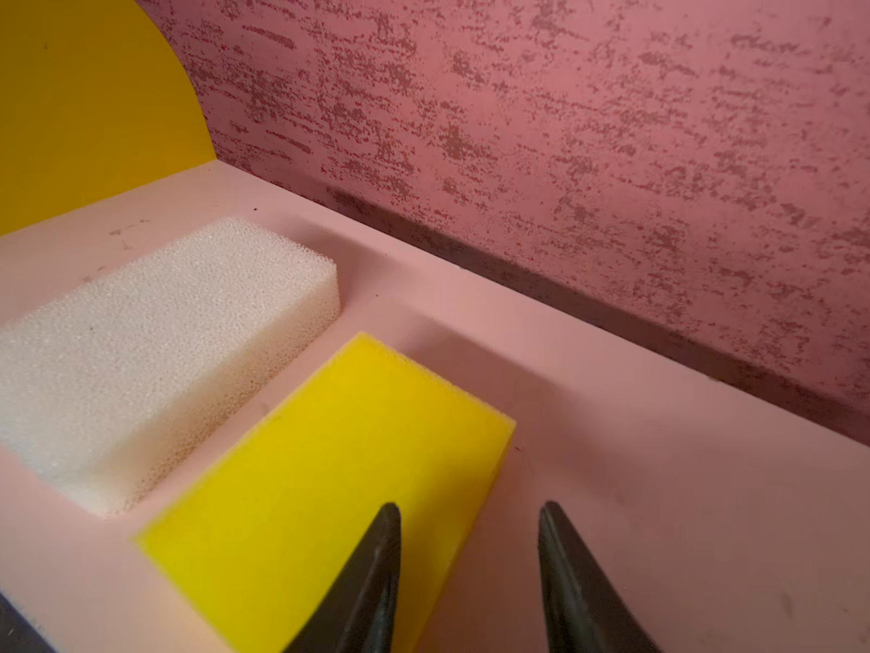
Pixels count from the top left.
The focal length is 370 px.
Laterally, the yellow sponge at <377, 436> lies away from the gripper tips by 1.0 inches left.
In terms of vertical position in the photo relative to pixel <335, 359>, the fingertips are further down.
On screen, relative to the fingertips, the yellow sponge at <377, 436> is higher.
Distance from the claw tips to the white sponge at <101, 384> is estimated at 4.7 inches.
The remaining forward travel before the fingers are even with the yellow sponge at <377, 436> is 1.1 inches.
